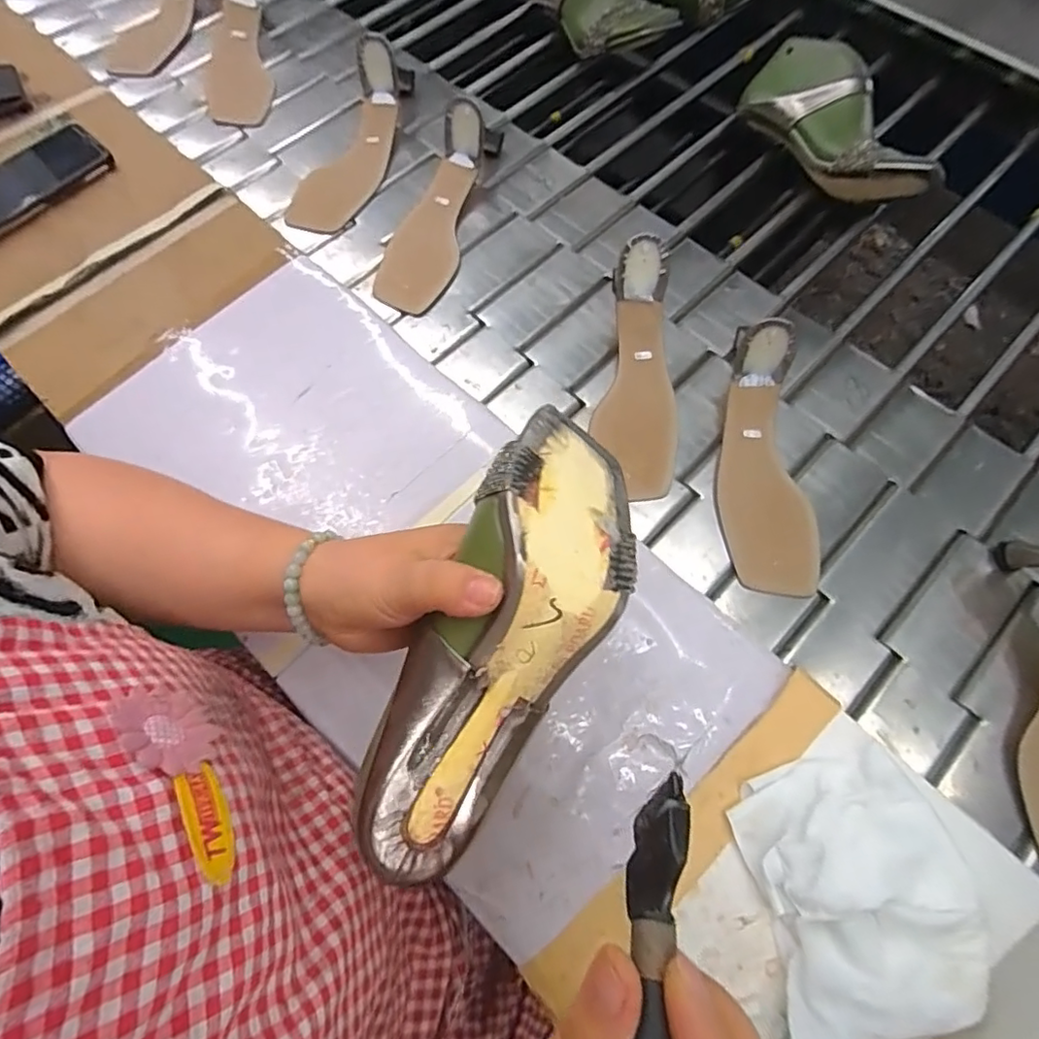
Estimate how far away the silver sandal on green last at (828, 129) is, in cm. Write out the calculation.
Opposite edges: (771, 56), (923, 192)
True size ≈ 21.2 cm
Size in pixels = √((923 − 771)² + (192 − 56)²) = 204 px
Focal length ≈ 570 px
Depth = focal length × true size ÷ size in pixels = 570 × 21.2 ÷ 204 = 59.2 cm
